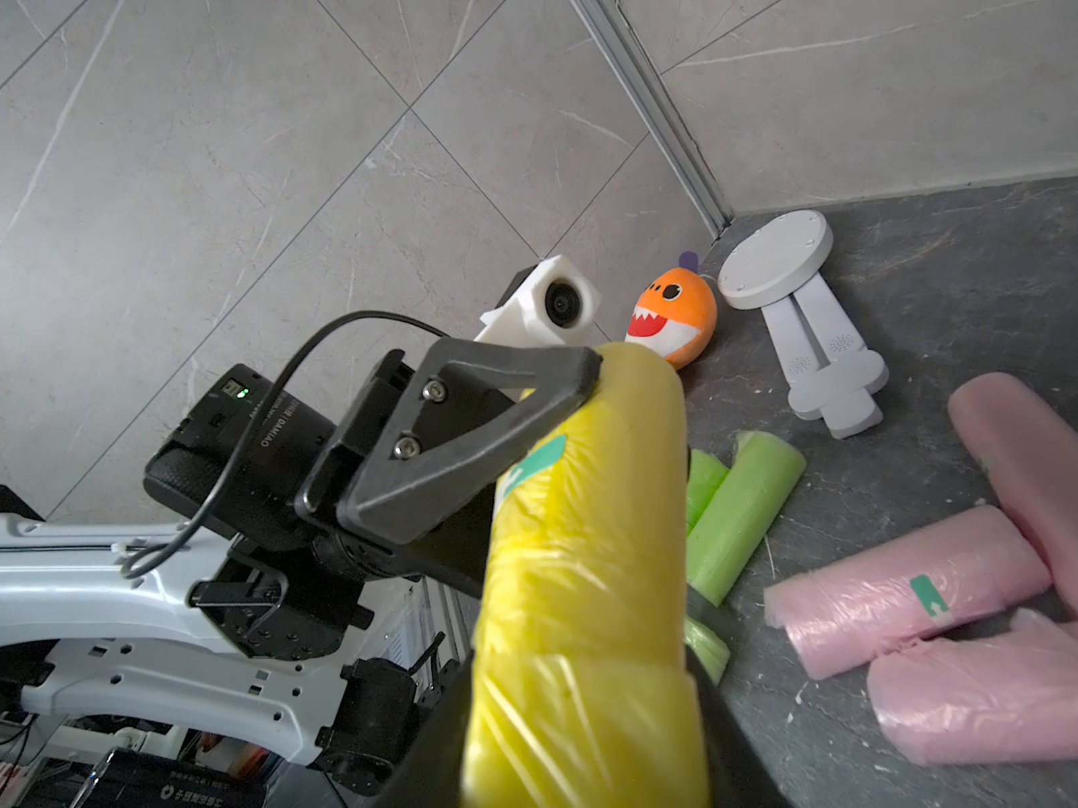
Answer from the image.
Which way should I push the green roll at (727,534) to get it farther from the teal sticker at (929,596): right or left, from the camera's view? left
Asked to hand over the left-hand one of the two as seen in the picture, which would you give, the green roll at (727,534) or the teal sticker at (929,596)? the green roll
